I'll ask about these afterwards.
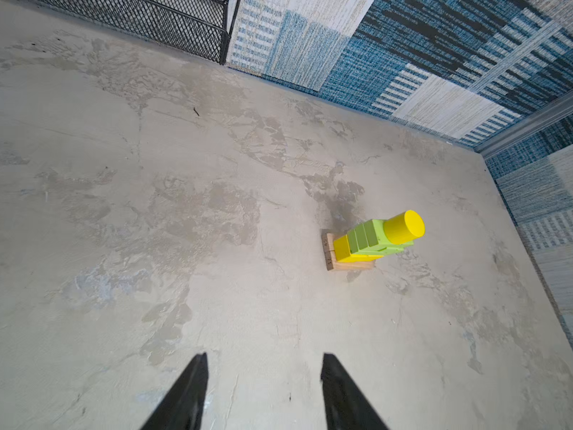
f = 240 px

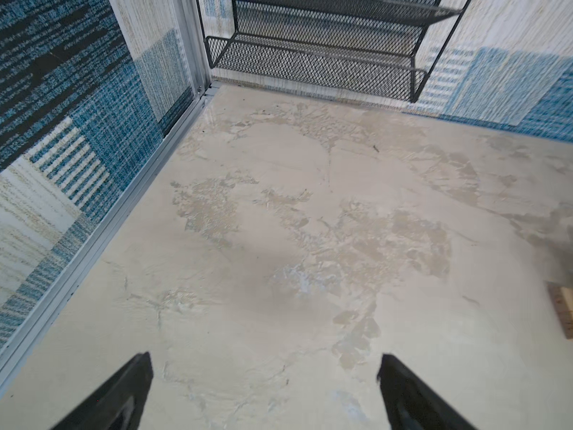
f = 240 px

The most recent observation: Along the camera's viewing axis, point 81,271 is 13 inches out.
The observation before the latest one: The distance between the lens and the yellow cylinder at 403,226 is 11 inches.
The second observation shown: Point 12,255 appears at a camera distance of 10 inches.
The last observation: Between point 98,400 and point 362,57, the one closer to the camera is point 98,400.
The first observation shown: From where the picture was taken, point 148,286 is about 10 inches away.
